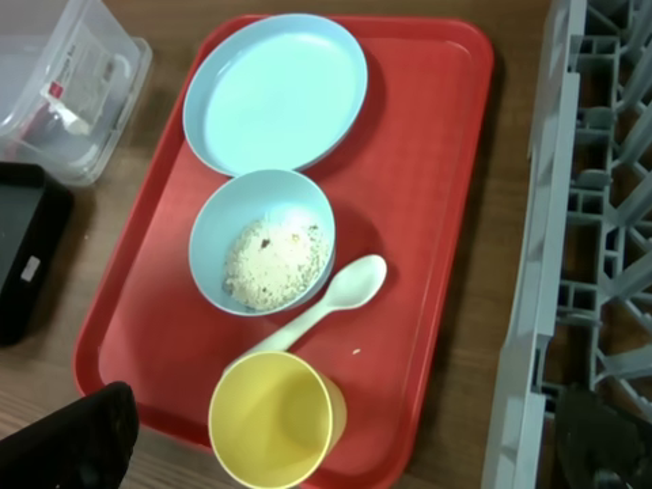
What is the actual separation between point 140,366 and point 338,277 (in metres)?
0.189

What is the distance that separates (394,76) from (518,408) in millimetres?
308

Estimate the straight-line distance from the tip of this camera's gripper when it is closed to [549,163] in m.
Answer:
0.229

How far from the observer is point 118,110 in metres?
0.486

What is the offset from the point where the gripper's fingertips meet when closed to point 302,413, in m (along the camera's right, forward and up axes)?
(-0.021, 0.232, -0.091)

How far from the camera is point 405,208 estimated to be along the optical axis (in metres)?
0.364

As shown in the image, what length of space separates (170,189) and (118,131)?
0.109m

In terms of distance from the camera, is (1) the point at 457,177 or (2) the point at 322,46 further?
(2) the point at 322,46

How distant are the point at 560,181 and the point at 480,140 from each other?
0.461 ft

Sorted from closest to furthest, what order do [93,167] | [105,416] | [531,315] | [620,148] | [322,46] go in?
1. [105,416]
2. [531,315]
3. [620,148]
4. [322,46]
5. [93,167]

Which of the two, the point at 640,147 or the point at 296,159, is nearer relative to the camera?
the point at 640,147

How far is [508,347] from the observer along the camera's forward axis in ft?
0.930

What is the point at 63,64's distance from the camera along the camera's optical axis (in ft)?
1.341

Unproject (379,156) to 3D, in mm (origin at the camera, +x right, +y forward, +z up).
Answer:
(48, 386, 77)

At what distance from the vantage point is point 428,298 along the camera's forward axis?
33.1 centimetres

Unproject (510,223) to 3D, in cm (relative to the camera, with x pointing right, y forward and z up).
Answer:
(14.4, 33.8, 1.6)

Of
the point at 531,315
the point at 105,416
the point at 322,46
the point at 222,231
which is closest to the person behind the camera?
the point at 105,416

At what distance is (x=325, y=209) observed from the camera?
34.9cm

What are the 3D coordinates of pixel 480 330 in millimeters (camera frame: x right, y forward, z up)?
(114, 318, -63)

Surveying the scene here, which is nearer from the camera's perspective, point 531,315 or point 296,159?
point 531,315

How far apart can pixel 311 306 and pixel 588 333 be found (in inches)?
7.91

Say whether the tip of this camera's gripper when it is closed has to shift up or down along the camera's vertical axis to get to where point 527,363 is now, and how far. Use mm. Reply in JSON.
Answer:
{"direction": "down", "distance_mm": 26}

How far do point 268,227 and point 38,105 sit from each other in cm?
23.2

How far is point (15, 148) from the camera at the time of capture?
41.7 cm

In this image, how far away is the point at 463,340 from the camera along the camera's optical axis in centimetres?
32.0

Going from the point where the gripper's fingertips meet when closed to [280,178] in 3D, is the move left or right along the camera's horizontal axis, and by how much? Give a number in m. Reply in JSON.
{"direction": "left", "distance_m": 0.040}

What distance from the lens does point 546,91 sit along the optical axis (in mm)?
307
